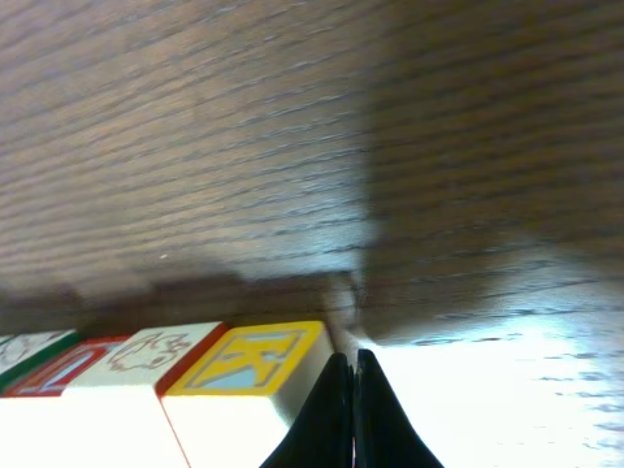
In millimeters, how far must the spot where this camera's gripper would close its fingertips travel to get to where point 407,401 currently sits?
23

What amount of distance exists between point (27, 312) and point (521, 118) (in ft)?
0.54

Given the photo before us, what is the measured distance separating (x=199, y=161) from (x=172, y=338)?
0.159 feet

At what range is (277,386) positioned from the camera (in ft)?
0.28

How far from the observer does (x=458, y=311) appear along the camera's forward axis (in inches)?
3.67

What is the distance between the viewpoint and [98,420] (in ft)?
0.35

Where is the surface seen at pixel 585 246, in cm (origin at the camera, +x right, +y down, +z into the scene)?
(5.4, 0.2, 7.9)

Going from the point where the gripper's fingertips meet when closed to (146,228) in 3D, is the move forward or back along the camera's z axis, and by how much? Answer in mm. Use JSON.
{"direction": "forward", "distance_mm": 24}

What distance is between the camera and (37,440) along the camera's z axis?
11.9 cm

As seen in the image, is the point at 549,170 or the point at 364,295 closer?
the point at 549,170

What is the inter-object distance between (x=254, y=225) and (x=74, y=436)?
0.07 m

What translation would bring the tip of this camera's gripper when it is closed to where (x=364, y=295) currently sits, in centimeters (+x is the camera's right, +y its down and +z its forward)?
(0.5, -2.0, 0.6)

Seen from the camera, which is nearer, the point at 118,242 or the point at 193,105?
the point at 193,105

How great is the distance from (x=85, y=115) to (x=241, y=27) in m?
0.05

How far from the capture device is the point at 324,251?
0.10 meters

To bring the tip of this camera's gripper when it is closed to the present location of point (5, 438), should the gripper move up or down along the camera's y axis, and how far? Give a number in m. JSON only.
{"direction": "down", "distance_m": 0.023}

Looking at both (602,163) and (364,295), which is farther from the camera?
(364,295)

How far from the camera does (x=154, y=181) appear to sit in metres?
0.11

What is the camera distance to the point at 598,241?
0.255 feet

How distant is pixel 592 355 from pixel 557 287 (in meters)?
0.02

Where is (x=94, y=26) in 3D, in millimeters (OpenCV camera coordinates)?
(-52, -50, 104)

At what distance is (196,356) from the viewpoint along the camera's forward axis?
107 millimetres

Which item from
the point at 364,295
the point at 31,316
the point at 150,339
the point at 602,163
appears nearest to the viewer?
the point at 602,163

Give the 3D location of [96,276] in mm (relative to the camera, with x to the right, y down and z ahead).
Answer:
(-65, 13, 133)

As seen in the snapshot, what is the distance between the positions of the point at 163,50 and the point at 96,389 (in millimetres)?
80

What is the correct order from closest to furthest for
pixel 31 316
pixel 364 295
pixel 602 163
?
pixel 602 163, pixel 364 295, pixel 31 316

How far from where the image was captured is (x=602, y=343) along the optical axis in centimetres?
8.4
